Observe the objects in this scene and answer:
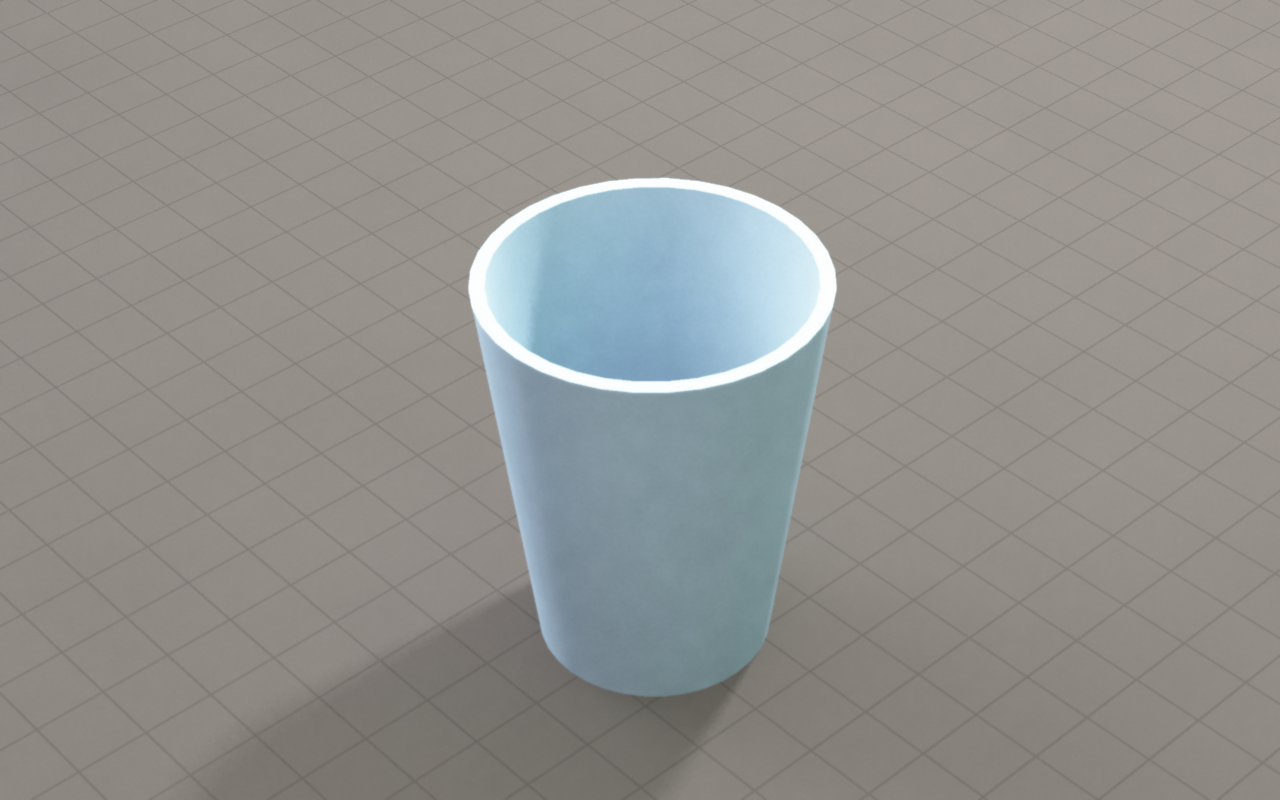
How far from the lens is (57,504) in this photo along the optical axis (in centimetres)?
57.9

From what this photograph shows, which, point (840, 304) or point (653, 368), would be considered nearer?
point (653, 368)

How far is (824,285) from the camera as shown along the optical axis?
0.49m

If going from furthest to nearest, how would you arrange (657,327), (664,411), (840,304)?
(840,304), (657,327), (664,411)

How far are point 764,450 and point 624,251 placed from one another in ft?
0.21

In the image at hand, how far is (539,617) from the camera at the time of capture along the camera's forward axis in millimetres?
538

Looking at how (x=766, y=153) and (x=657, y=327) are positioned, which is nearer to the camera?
(x=657, y=327)

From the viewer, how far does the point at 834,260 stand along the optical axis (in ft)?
2.15

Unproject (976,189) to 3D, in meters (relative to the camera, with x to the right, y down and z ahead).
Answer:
(0.094, -0.059, 0.681)

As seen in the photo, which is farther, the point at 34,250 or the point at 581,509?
the point at 34,250

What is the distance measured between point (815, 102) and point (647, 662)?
25.0 cm

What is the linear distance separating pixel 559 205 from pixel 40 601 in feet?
0.50

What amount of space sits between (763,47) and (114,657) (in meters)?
0.30

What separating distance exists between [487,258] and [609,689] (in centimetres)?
10.0

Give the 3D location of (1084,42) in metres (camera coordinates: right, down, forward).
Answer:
(0.135, -0.109, 0.744)

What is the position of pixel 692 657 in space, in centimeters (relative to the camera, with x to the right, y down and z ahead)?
(1.1, 5.5, 52.0)

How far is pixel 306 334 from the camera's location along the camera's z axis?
24.84 inches

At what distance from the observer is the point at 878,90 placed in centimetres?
72.3

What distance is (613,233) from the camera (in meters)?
0.52

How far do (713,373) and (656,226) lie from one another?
0.04m

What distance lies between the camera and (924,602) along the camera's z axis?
0.55 metres

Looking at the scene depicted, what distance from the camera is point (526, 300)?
0.52 metres

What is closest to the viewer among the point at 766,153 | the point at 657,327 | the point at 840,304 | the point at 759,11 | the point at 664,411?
the point at 664,411
